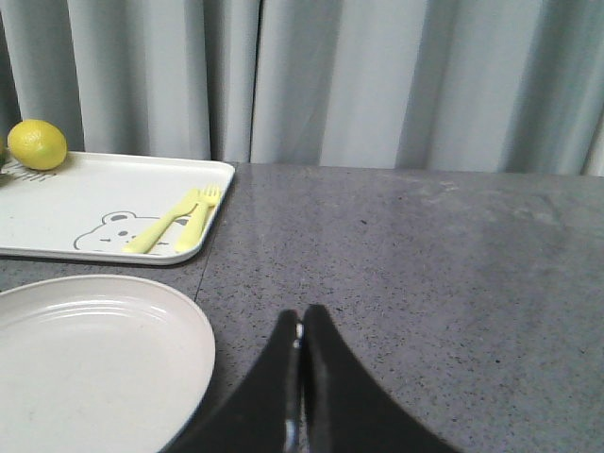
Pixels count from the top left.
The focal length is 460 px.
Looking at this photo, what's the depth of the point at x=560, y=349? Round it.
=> About 37 centimeters
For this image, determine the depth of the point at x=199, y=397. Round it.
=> About 27 centimeters
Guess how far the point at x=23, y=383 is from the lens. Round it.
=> About 31 centimeters
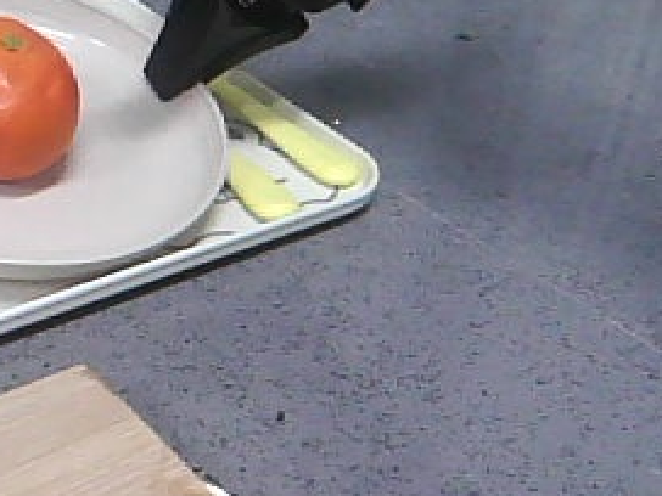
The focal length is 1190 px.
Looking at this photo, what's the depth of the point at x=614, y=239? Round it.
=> About 56 centimeters
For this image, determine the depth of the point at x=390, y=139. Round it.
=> About 62 centimeters
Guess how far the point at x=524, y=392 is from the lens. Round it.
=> About 46 centimeters
